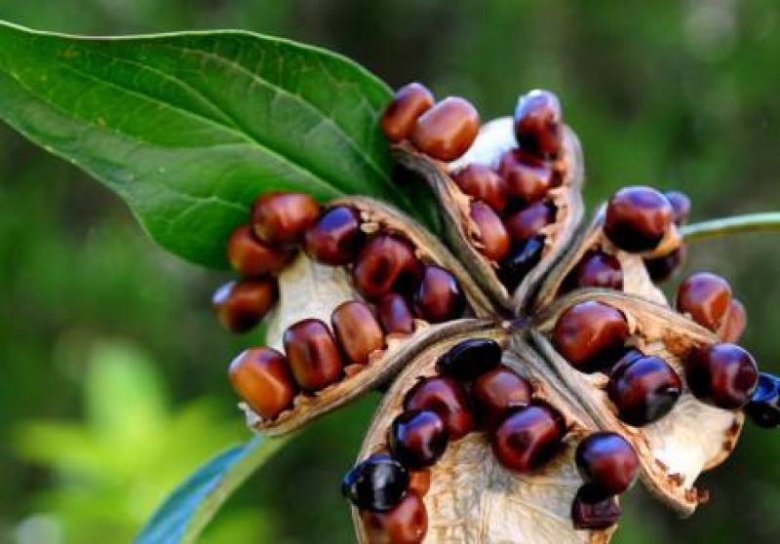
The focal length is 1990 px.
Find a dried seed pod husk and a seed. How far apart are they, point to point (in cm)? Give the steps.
Dried seed pod husk: at (668, 434), depth ≈ 20.5 cm
Seed: at (590, 334), depth ≈ 20.3 cm
Difference in the image plane ≈ 1.3 cm
Depth difference = 20.5 - 20.3 = 0.2 cm
Total distance = sqrt(difference in the image plane^2 + depth difference^2) = sqrt(1.3^2 + 0.2^2) = 1.3 cm
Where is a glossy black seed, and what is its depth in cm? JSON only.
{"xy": [375, 483], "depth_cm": 19.5}
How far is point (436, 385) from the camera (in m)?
0.20
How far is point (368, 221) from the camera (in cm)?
21.6
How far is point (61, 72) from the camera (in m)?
0.22
